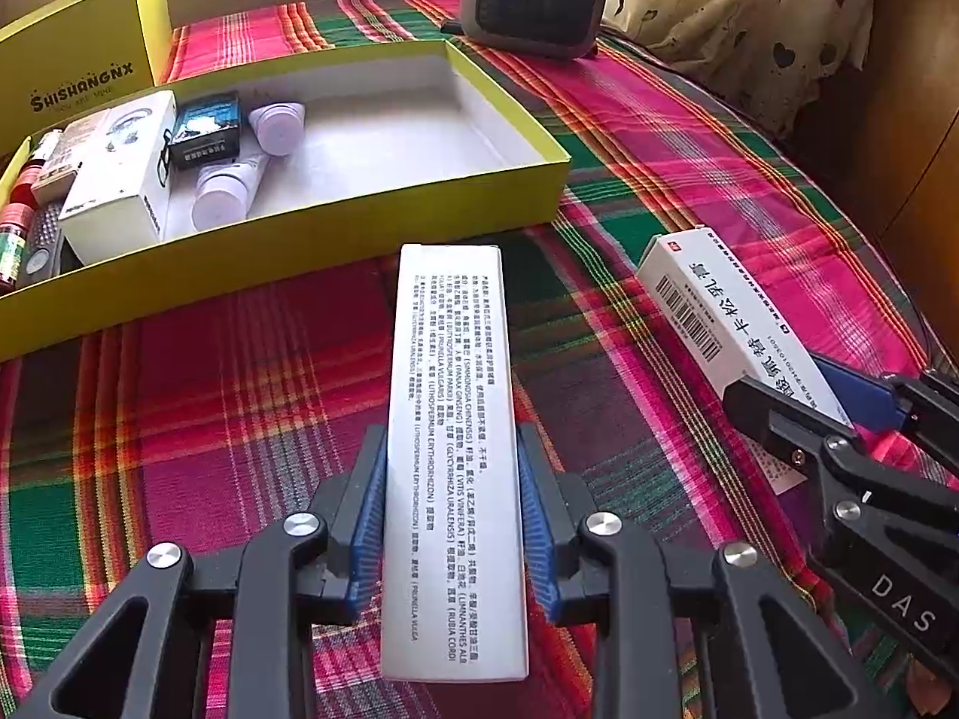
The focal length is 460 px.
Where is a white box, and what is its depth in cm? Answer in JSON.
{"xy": [455, 620], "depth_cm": 8.4}
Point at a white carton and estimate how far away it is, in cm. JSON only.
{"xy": [116, 208], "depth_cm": 14.5}
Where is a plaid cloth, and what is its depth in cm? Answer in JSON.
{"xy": [229, 446], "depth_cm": 12.8}
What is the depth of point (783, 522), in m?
0.12
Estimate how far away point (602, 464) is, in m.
0.14
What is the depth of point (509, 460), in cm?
10.5
